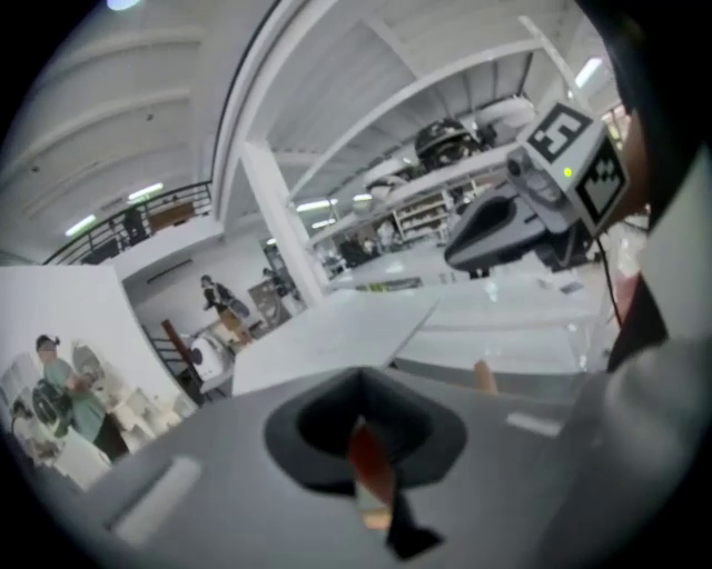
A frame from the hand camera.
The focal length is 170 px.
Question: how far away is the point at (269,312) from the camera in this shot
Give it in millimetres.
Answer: approx. 4355 mm

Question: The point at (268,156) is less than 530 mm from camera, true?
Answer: no

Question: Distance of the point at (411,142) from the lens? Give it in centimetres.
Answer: approx. 100.0 cm

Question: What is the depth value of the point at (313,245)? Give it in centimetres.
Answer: approx. 136.9 cm

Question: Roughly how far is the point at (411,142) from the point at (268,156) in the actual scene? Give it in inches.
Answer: approx. 51.9 in

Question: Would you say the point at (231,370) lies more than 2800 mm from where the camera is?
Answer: no

